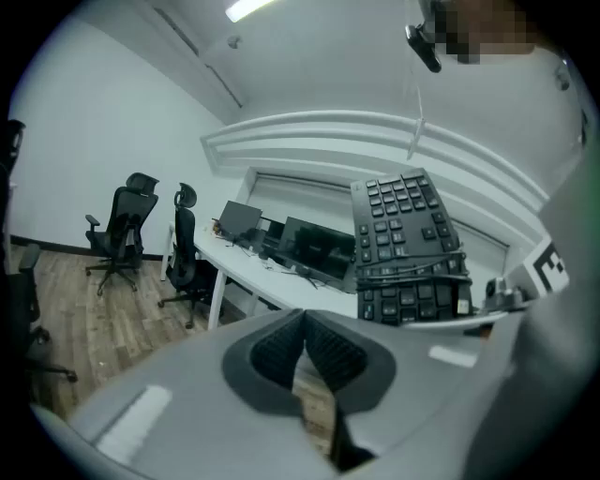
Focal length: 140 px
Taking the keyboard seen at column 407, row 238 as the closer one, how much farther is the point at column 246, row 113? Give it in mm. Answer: 1776
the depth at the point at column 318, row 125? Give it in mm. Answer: 1120
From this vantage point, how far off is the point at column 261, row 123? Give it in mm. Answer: 1160
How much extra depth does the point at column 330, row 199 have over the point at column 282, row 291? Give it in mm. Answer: 804
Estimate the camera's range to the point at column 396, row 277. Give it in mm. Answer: 142
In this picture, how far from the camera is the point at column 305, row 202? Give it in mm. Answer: 1682
